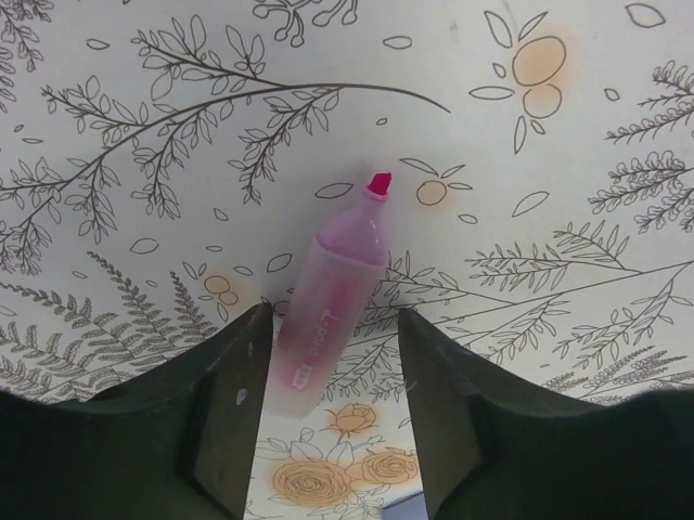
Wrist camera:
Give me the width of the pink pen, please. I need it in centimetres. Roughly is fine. I'd estimate 2 cm.
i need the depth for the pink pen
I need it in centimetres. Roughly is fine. The pink pen sits about 12 cm away.
